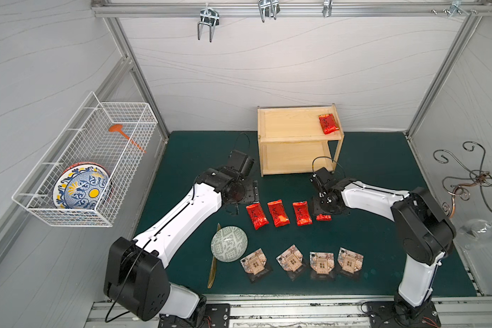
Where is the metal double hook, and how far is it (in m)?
(209, 16), 0.796 m
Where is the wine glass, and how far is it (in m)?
(473, 233), 0.721 m
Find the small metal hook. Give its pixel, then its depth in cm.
(327, 10), 79.6 cm
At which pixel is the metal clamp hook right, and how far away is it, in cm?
(456, 7), 78.0 cm
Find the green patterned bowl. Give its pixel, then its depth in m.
(228, 244), 0.883 m
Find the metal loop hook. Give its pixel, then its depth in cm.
(270, 4), 77.8 cm
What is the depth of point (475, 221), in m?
0.673
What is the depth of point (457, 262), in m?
0.862
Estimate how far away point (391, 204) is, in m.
0.544
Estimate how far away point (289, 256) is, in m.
0.864
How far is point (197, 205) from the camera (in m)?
0.527
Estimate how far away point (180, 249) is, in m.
0.492
